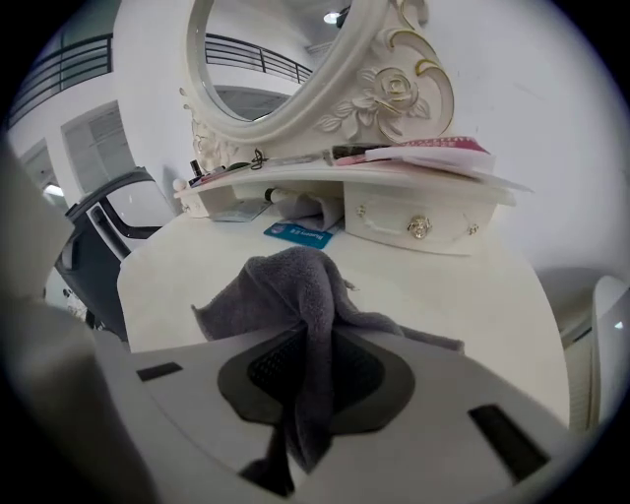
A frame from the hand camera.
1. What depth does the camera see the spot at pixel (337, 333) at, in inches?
Approximately 3 inches.
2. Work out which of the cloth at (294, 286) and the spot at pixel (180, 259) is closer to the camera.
Should be the cloth at (294, 286).
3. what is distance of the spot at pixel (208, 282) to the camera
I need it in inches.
It's 7 inches away.
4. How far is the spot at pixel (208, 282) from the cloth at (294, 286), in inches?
roughly 6 inches
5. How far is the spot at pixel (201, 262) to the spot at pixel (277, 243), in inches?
Looks like 5 inches.
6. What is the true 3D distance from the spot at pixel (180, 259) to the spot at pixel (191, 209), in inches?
Roughly 9 inches in a straight line.
